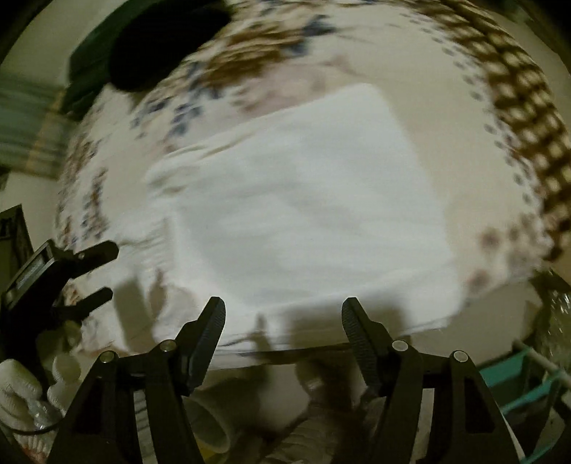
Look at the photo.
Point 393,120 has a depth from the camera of 5.6 in.
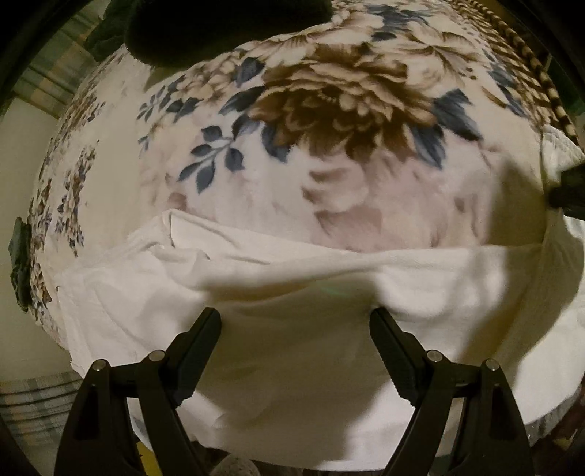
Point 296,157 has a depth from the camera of 6.8 in.
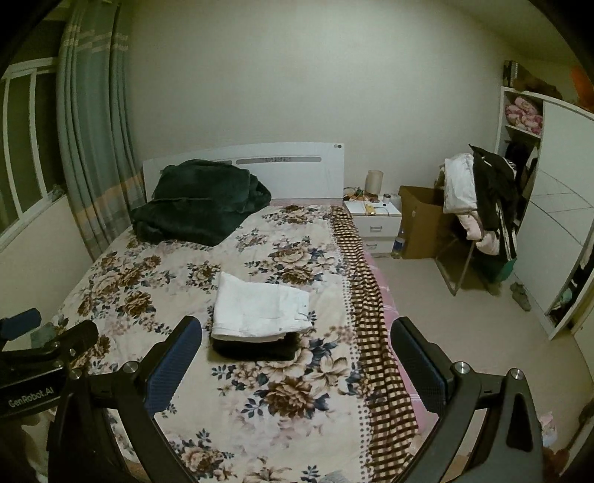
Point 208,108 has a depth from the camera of 56.4 in.
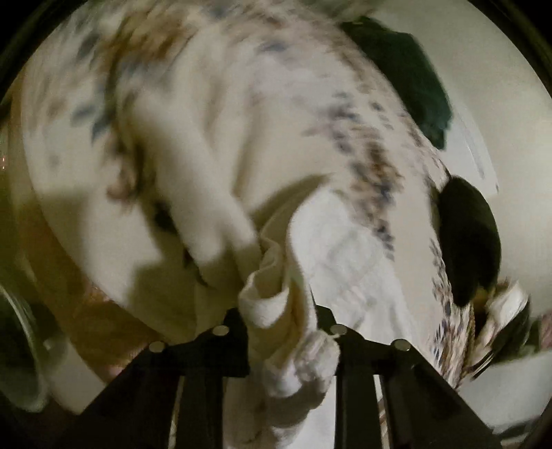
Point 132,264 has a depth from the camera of 3.7 in.
